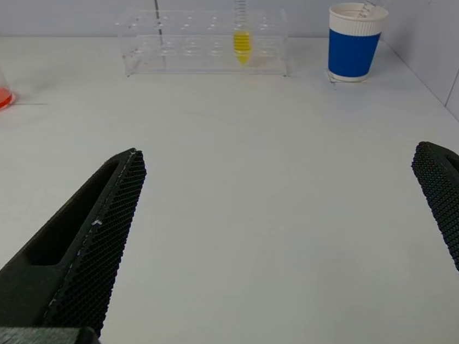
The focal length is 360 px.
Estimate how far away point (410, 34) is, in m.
0.543
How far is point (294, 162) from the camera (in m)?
0.360
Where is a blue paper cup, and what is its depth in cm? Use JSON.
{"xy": [354, 30], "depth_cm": 45.6}
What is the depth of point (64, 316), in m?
0.071
